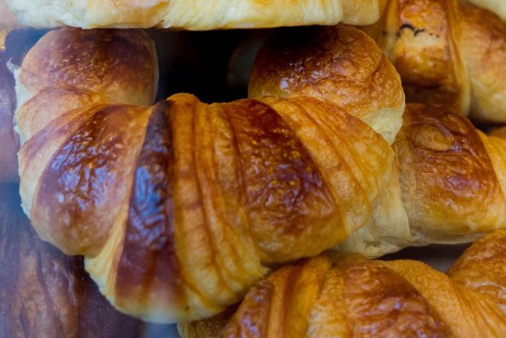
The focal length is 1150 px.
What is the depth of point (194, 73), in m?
0.485
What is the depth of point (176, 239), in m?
0.370
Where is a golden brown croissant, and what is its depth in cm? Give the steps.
Pixel: (180, 176)
Edge pixels: (19, 135), (366, 220)
Apparent size = sqrt((366 - 19)**2 + (220 - 135)**2) = 357 px
True size ~ 12.0 cm
Depth = focal length * true size / apparent size = 1150 * 12.0 / 357 = 38.7 cm
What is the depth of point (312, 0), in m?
0.410
